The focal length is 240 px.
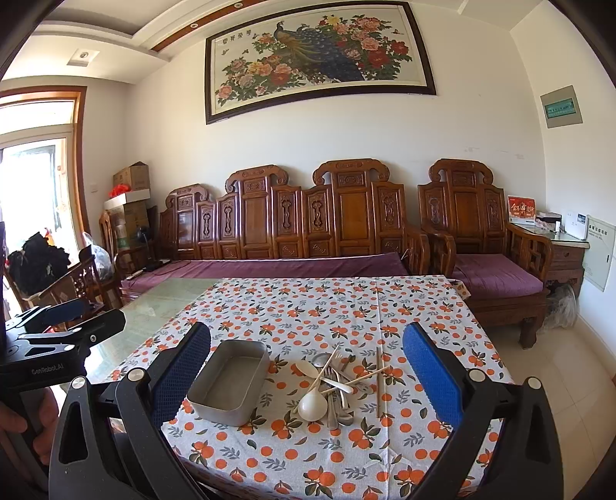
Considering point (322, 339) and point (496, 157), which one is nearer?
point (322, 339)

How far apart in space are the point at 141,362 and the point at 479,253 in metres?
1.874

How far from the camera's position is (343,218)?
1.569m

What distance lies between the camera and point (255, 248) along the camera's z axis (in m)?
1.746

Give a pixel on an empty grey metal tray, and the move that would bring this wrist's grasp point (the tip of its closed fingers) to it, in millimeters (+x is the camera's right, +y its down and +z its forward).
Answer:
[231, 381], offset (-171, 237, 335)

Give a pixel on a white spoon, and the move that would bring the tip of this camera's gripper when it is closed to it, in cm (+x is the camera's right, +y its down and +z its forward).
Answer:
(313, 404), offset (1.0, 22.3, 24.0)

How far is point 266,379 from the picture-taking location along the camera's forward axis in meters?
0.473

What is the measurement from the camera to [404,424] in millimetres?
317

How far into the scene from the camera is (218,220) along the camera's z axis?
1813mm

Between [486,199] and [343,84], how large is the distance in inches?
51.21

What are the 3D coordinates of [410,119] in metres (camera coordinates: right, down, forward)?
(0.728, -0.981, 1.334)

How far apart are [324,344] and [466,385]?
1.786 feet

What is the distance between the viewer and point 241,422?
346 millimetres

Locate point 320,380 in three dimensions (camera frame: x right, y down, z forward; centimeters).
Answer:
(2.8, 25.5, 45.3)

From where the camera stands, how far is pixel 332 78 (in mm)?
1340

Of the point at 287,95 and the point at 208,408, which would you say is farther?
the point at 287,95

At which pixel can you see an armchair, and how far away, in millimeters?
[489, 262], 1141 millimeters

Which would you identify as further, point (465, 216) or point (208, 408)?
point (465, 216)

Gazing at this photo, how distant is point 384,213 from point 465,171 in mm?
700

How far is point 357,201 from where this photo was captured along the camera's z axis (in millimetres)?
1533
